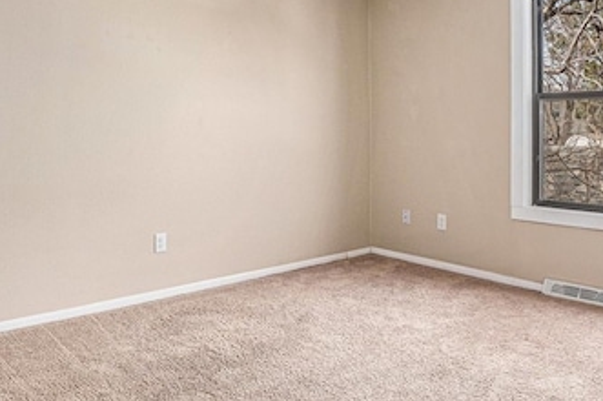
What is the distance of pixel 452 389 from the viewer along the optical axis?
8.69ft

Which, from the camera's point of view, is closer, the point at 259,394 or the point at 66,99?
the point at 259,394

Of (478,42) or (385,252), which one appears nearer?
(478,42)

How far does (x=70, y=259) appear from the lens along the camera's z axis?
11.7 ft

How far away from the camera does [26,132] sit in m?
3.33

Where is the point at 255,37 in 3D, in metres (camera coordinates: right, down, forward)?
(-0.33, -1.20, 4.35)

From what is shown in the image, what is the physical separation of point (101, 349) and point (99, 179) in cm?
105

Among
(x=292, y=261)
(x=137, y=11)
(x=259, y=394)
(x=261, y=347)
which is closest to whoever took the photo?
(x=259, y=394)

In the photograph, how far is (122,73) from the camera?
3689 millimetres

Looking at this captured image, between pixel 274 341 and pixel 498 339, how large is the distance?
1172 mm

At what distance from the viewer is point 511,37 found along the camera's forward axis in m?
4.15

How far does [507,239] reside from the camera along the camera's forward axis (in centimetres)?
432

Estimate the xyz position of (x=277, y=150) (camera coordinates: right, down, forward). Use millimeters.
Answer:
(-182, -386, 4568)

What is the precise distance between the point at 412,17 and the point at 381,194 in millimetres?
1475

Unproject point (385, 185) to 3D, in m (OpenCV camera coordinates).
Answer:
(0.71, -0.14, 5.13)

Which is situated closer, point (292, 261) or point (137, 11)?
point (137, 11)

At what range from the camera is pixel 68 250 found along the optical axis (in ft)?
11.6

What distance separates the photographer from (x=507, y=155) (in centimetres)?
426

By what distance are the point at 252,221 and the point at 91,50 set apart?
5.40ft

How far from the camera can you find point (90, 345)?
315cm

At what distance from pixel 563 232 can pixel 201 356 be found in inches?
98.5

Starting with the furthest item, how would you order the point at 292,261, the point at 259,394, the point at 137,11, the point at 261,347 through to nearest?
the point at 292,261, the point at 137,11, the point at 261,347, the point at 259,394

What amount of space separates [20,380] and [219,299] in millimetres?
1429
